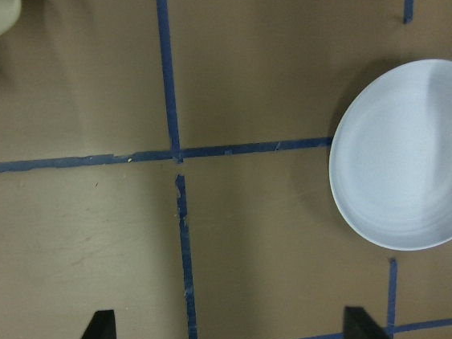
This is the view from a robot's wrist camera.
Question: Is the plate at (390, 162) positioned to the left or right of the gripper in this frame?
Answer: Right.

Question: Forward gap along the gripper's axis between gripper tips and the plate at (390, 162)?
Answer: 0.250 m.

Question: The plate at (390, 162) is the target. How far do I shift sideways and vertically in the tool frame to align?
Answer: Right by 0.194 m and up by 0.053 m.

